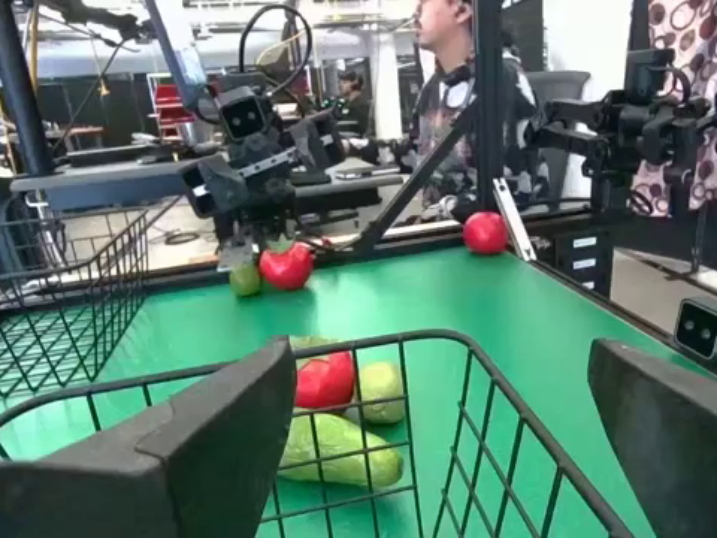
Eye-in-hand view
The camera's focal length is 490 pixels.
**If you edit the photo so the red tomato seen at <484, 226> and the cucumber seen at <339, 434> trade places, would the red tomato seen at <484, 226> then be on the left or right of the cucumber seen at <339, 434>?
1. left
2. right**
1

**Which way, left or right in the image, would the lime seen at <242, 278> be shoved if the red tomato seen at <484, 226> were pushed straight into it?
1. right
2. left**
2

**If a fog effect that thickens with distance were added to this image, which of the cucumber seen at <339, 434> or the red tomato seen at <484, 226> would stay more clearly visible?
1. the red tomato
2. the cucumber**
2

